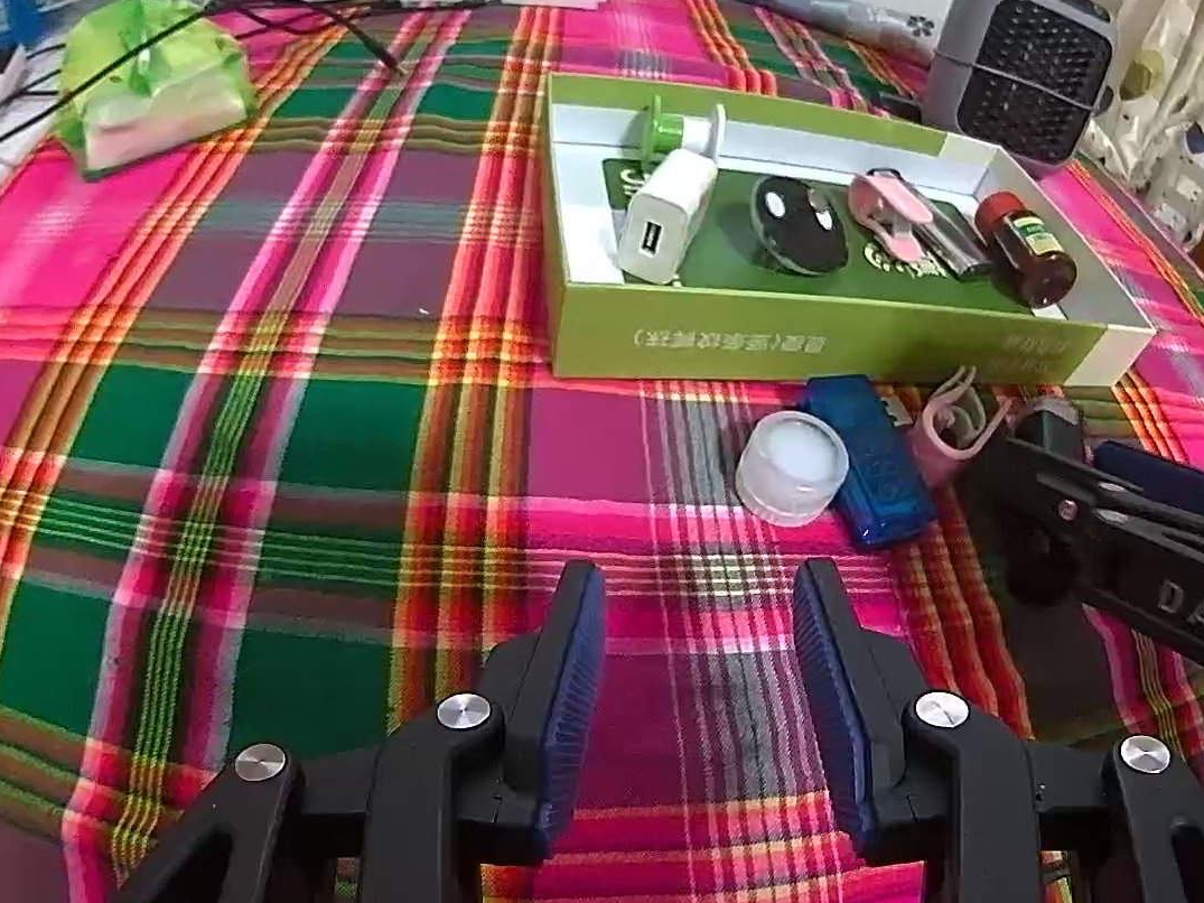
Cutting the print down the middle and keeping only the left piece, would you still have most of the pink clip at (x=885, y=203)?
no
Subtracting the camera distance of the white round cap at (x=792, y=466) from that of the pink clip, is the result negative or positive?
positive
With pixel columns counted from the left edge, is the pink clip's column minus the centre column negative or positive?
positive
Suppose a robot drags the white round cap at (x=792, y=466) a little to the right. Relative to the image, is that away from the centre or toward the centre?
away from the centre
